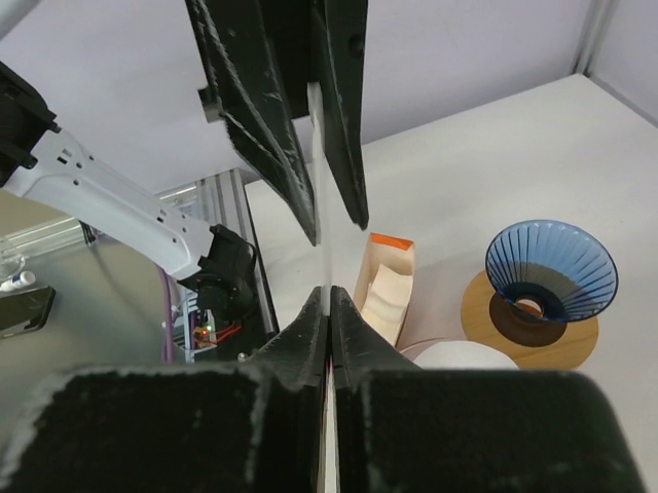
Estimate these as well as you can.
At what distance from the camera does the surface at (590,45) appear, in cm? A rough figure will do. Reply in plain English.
The surface at (590,45) sits 76 cm from the camera.
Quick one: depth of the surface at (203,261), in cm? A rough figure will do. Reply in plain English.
The camera sees the surface at (203,261) at a depth of 47 cm.
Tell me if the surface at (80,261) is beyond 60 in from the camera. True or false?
False.
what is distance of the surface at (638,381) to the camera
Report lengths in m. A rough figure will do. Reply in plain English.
In this image, the depth of the surface at (638,381) is roughly 0.45 m.
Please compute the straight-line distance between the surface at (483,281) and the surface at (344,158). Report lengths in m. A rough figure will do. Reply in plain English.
The vector from the surface at (483,281) to the surface at (344,158) has a length of 0.28 m.
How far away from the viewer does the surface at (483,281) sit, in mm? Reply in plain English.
From the lens, the surface at (483,281) is about 404 mm away.
